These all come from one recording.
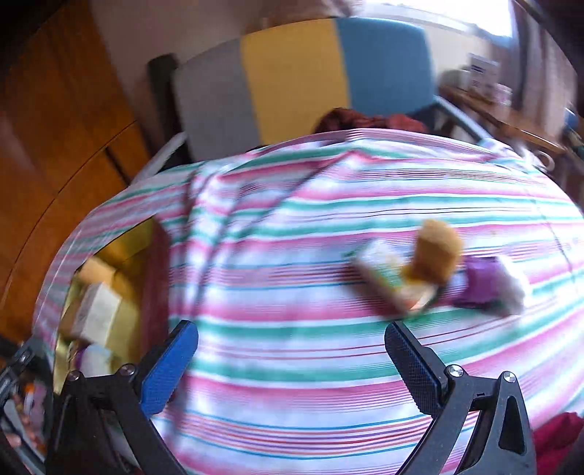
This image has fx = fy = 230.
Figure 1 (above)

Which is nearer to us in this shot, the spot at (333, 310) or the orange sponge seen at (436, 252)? The orange sponge seen at (436, 252)
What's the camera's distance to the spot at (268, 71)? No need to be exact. Roughly 644 millimeters
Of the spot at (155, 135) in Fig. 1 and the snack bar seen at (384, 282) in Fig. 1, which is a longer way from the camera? The spot at (155, 135) in Fig. 1
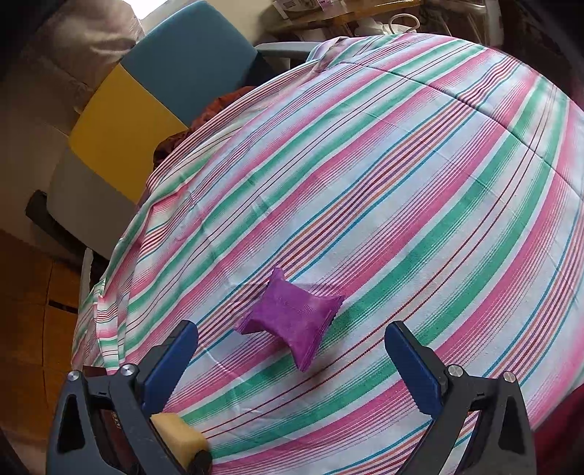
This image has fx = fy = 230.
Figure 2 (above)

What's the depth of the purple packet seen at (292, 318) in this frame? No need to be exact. Roughly 132 millimeters
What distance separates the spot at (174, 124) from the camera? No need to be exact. Roughly 614 millimeters
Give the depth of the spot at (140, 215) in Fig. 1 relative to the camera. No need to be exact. Roughly 440 millimeters
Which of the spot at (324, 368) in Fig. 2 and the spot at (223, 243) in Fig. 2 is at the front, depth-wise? The spot at (324, 368) in Fig. 2
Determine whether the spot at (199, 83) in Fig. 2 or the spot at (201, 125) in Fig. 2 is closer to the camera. The spot at (201, 125) in Fig. 2
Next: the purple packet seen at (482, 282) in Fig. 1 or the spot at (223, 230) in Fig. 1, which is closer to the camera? The purple packet seen at (482, 282) in Fig. 1
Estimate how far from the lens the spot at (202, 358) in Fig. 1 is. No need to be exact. Roughly 201 millimeters
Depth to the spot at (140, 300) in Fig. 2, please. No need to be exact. Roughly 269 millimeters
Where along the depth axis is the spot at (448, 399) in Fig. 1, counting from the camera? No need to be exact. Roughly 47 millimeters
